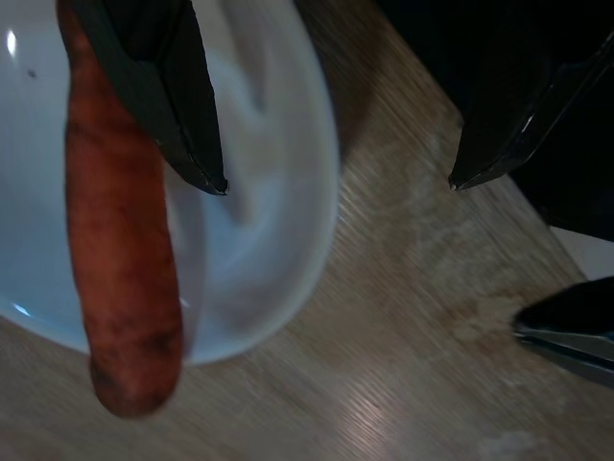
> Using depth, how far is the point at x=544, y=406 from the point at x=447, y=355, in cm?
~5.9 cm
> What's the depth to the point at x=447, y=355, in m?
~0.184 m
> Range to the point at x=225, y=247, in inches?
~6.2 in
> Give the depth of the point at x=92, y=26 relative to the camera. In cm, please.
~6.2 cm
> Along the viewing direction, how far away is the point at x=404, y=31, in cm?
~11.8 cm
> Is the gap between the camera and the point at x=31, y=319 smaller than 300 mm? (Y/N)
Y
